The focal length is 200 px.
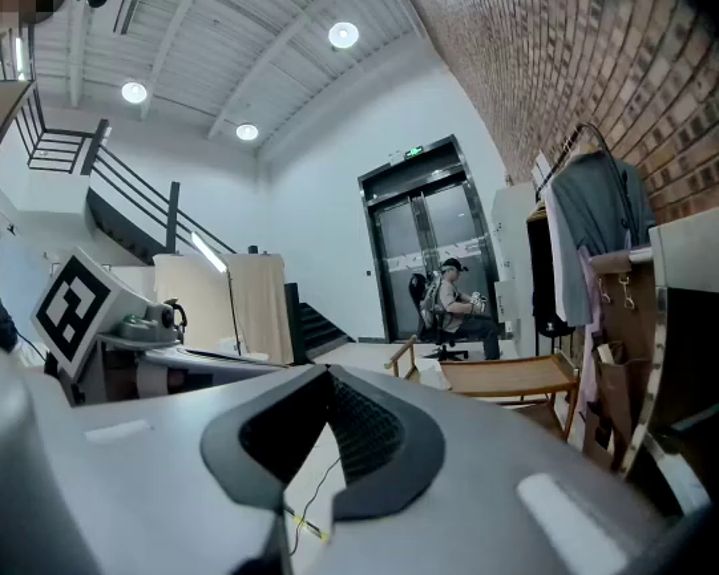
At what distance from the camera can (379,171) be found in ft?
11.141

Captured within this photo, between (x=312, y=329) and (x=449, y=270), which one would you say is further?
(x=312, y=329)

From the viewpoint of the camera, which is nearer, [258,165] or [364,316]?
[364,316]

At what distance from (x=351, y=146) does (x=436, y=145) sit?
1751 mm

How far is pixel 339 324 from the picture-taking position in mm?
4146

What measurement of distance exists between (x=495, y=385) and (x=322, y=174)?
15.110ft

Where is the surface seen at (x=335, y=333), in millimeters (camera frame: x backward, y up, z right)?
(-4025, -945, -472)

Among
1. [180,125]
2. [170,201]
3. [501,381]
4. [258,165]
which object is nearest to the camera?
[501,381]

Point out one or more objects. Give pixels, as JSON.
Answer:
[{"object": "staircase", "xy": [130, 202]}]

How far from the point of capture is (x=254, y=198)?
4456mm

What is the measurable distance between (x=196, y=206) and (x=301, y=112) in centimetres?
354.7

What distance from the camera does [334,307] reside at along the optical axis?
4.173m

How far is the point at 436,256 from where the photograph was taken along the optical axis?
333.3 centimetres

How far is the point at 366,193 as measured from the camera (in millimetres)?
3663

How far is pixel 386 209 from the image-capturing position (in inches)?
145.54

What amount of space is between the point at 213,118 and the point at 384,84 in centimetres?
416.2

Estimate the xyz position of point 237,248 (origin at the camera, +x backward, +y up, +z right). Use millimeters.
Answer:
(-3998, 843, -2763)

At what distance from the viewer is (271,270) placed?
293.0 cm
